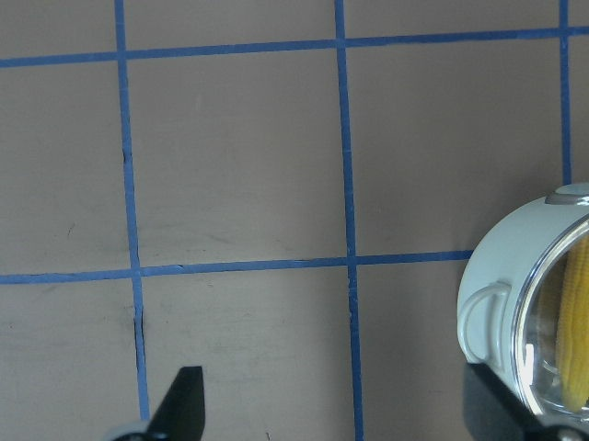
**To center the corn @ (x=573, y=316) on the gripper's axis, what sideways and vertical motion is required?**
You'd move 24.7 centimetres right and 5.6 centimetres down.

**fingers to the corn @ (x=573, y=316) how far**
I'd put it at 34.4 centimetres.

